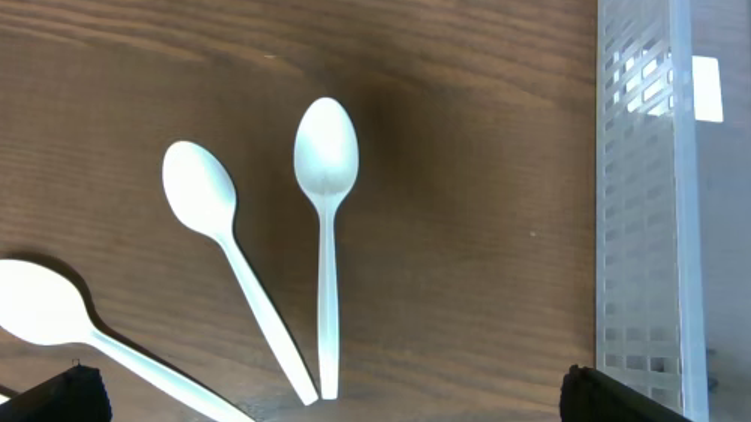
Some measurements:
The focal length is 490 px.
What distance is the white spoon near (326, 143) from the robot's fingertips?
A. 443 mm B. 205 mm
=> B
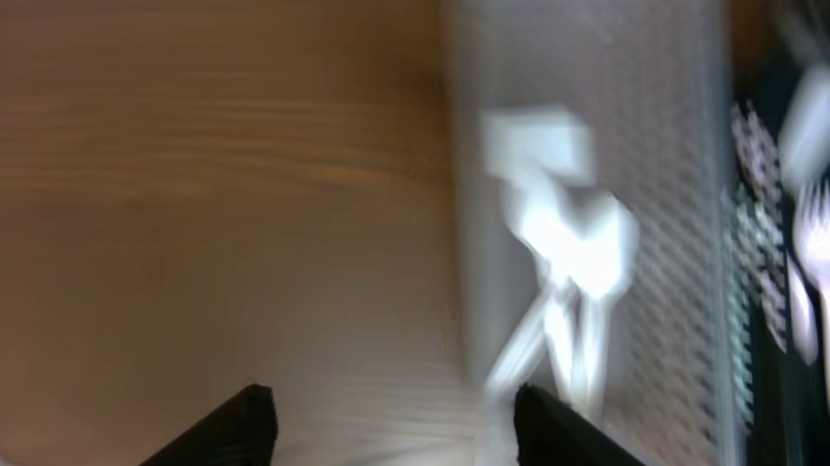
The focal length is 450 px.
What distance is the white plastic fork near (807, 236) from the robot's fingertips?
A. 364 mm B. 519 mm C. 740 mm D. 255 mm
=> A
